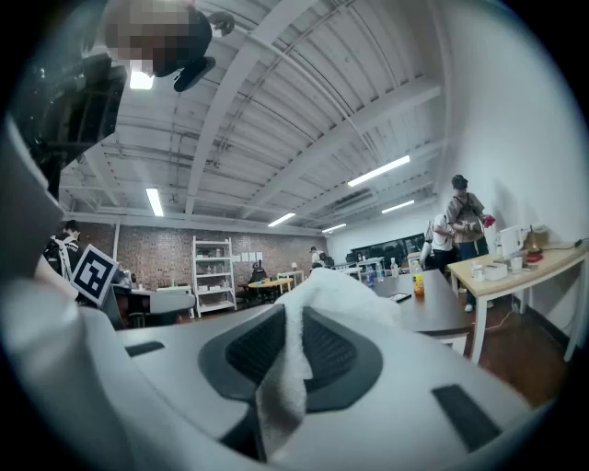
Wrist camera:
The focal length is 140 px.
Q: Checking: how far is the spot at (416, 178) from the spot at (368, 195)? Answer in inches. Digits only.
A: 69.2
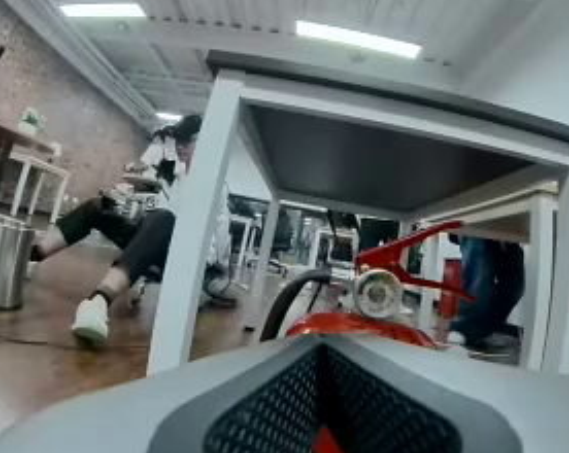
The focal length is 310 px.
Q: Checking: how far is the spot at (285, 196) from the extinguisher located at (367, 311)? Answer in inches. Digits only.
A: 55.2
